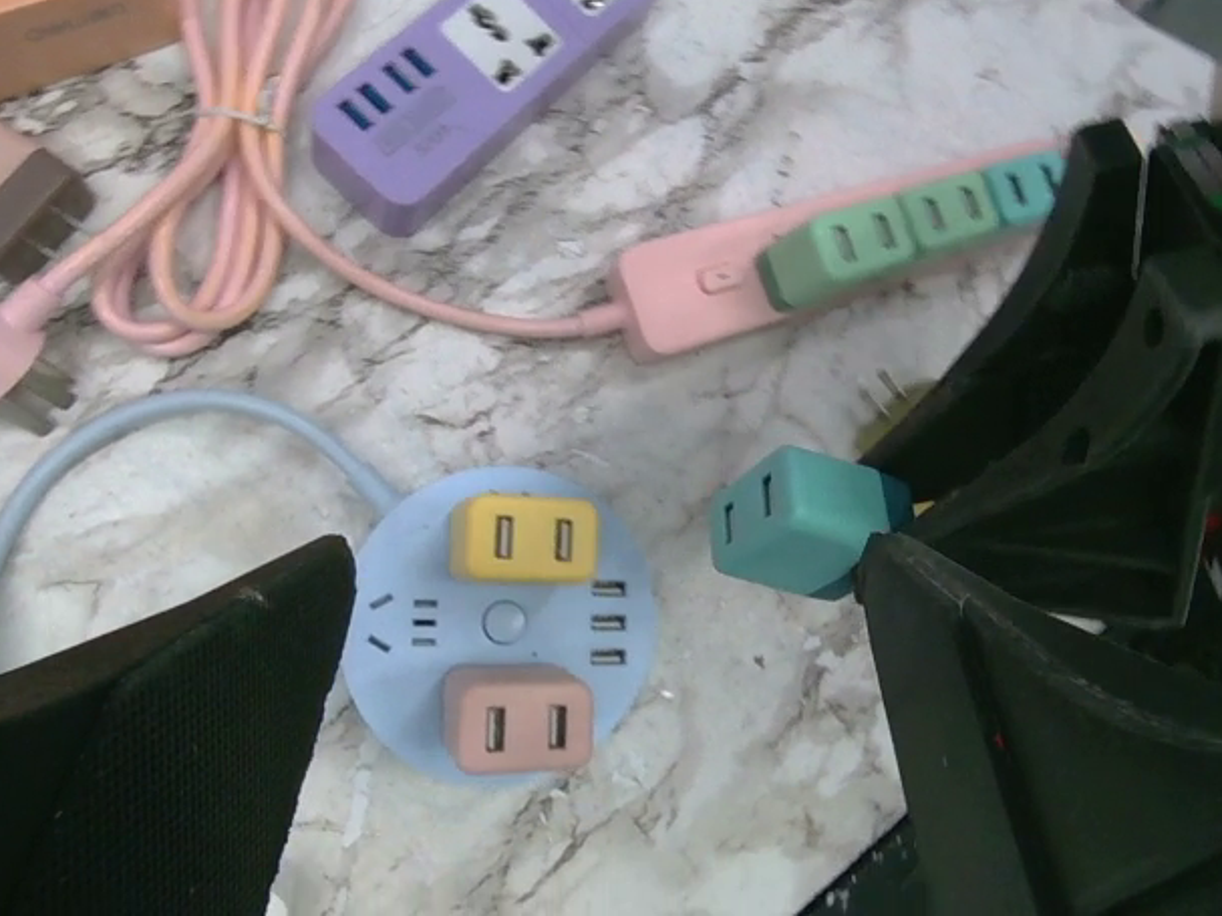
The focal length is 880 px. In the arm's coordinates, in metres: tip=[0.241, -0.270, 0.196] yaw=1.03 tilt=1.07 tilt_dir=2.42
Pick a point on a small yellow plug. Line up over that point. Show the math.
Small yellow plug: pixel (526, 538)
Where the gripper would land: (499, 566)
Gap right in the picture ~ 0.007 m
Gap up in the picture ~ 0.008 m
Picture right, in the arm's axes = (cos(yaw), sin(yaw)) = (cos(1.03), sin(1.03)) = (0.515, 0.857)
Picture up, in the arm's axes = (-sin(yaw), cos(yaw)) = (-0.857, 0.515)
Move = gap right * picture right + gap up * picture up = 0.007 * (0.515, 0.857) + 0.008 * (-0.857, 0.515) = (-0.003, 0.010) m
Target = tip + move = (0.241, -0.270) + (-0.003, 0.010) = (0.238, -0.260) m
Distance to move = sqrt((-0.003)**2 + 0.010**2) = 0.010 m
Lined up before the move (within 0.02 m)? 0.010 < 0.02, so yes
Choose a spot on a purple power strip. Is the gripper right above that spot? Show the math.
Purple power strip: pixel (419, 115)
Where the gripper would land: (499, 566)
Gap right in the picture ~ -0.027 m
Gap up in the picture ~ 0.159 m
Picture right, in the arm's axes = (cos(yaw), sin(yaw)) = (cos(1.03), sin(1.03)) = (0.515, 0.857)
Picture up, in the arm's axes = (-sin(yaw), cos(yaw)) = (-0.857, 0.515)
Move = gap right * picture right + gap up * picture up = -0.027 * (0.515, 0.857) + 0.159 * (-0.857, 0.515) = (-0.150, 0.059) m
Target = tip + move = (0.241, -0.270) + (-0.150, 0.059) = (0.091, -0.211) m
Distance to move = sqrt((-0.150)**2 + 0.059**2) = 0.161 m
Lined up (within 0.02 m)? 0.161 >= 0.02, so no
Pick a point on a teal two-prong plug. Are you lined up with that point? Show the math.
Teal two-prong plug: pixel (800, 512)
Where the gripper would land: (499, 566)
Gap right in the picture ~ 0.067 m
Gap up in the picture ~ 0.013 m
Picture right, in the arm's axes = (cos(yaw), sin(yaw)) = (cos(1.03), sin(1.03)) = (0.515, 0.857)
Picture up, in the arm's axes = (-sin(yaw), cos(yaw)) = (-0.857, 0.515)
Move = gap right * picture right + gap up * picture up = 0.067 * (0.515, 0.857) + 0.013 * (-0.857, 0.515) = (0.023, 0.064) m
Target = tip + move = (0.241, -0.270) + (0.023, 0.064) = (0.264, -0.206) m
Distance to move = sqrt(0.023**2 + 0.064**2) = 0.068 m
Lined up (within 0.02 m)? 0.068 >= 0.02, so no
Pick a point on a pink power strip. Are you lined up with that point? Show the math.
Pink power strip: pixel (687, 286)
Where the gripper would land: (499, 566)
Gap right in the picture ~ 0.076 m
Gap up in the picture ~ 0.109 m
Picture right, in the arm's axes = (cos(yaw), sin(yaw)) = (cos(1.03), sin(1.03)) = (0.515, 0.857)
Picture up, in the arm's axes = (-sin(yaw), cos(yaw)) = (-0.857, 0.515)
Move = gap right * picture right + gap up * picture up = 0.076 * (0.515, 0.857) + 0.109 * (-0.857, 0.515) = (-0.054, 0.121) m
Target = tip + move = (0.241, -0.270) + (-0.054, 0.121) = (0.187, -0.149) m
Distance to move = sqrt((-0.054)**2 + 0.121**2) = 0.133 m
Lined up (within 0.02 m)? 0.133 >= 0.02, so no
